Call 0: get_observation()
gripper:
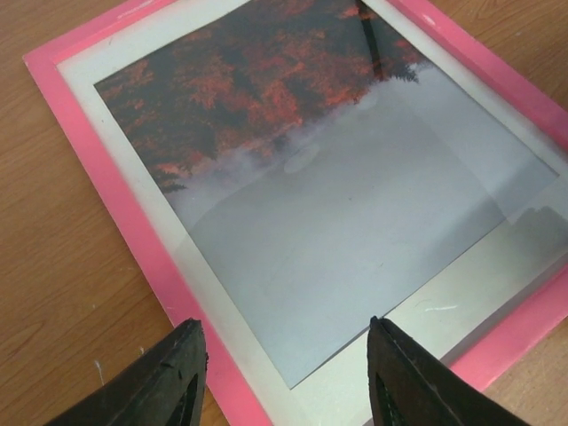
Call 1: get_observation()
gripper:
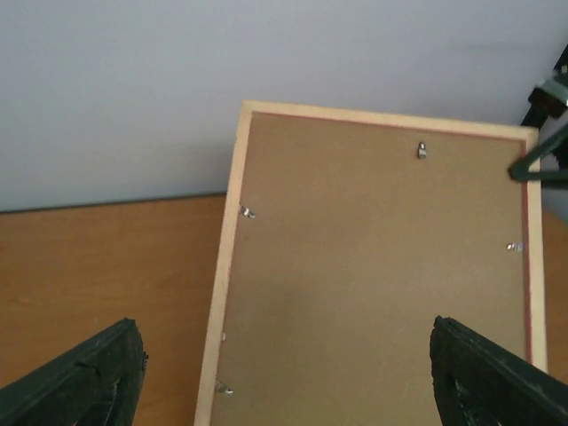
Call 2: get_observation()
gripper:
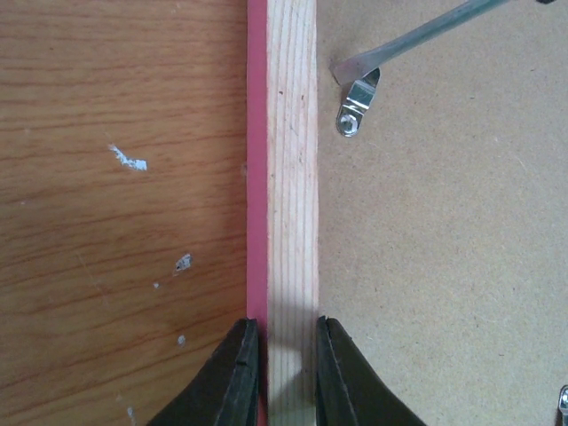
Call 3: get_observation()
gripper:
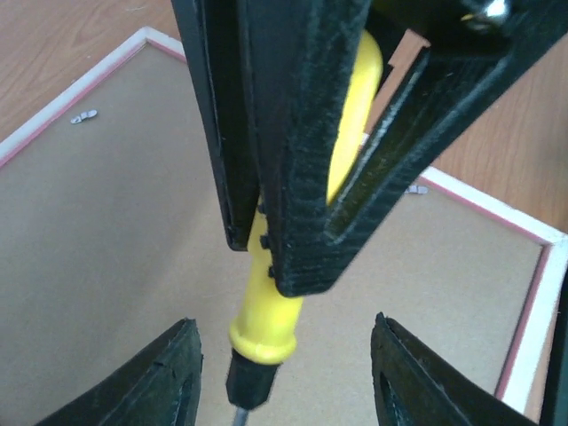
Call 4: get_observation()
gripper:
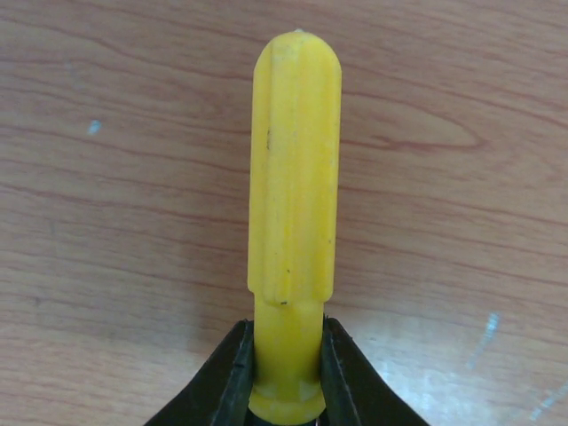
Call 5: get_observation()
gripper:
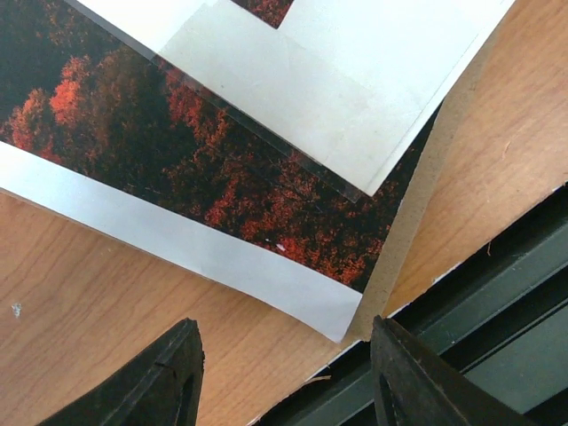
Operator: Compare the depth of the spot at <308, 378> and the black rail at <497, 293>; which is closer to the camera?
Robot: The black rail at <497, 293>
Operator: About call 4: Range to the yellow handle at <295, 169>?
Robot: 0.071 metres
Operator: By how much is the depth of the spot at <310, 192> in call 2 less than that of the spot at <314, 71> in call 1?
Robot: 0.518 metres
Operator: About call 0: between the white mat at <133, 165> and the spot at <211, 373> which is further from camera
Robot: The white mat at <133, 165>
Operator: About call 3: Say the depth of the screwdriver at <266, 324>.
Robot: 0.087 metres
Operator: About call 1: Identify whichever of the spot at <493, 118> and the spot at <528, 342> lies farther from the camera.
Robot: The spot at <493, 118>
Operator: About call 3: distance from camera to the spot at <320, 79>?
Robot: 0.049 metres
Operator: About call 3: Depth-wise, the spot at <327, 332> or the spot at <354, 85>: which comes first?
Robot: The spot at <354, 85>
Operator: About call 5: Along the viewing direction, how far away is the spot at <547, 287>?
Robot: 0.097 metres
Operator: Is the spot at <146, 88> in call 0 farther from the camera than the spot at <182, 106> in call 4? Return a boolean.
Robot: True
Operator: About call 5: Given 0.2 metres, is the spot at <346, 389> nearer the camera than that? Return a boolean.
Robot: True
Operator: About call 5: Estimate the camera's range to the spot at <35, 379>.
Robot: 0.149 metres
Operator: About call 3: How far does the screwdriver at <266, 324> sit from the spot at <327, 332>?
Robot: 0.166 metres
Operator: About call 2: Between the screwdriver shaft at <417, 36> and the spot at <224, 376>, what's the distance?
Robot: 0.118 metres
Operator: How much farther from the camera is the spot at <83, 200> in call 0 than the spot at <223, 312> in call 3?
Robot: 0.041 metres
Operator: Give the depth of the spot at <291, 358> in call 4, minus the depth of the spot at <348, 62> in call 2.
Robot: -0.033 metres
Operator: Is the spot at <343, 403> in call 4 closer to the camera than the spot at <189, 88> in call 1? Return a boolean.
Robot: True
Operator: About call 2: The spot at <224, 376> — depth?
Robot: 0.062 metres
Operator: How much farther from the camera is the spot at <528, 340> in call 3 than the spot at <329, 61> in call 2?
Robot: 0.135 metres
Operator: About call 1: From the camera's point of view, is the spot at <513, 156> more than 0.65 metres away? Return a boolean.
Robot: False
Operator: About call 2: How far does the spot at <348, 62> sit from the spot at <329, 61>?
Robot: 0.006 metres
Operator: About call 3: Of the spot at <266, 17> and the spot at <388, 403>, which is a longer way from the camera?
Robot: The spot at <388, 403>
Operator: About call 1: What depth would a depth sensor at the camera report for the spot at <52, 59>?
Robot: 0.513 metres
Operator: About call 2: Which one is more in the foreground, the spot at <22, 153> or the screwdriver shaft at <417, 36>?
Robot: The spot at <22, 153>
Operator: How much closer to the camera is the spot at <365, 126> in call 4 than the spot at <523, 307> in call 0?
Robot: 0.131 metres
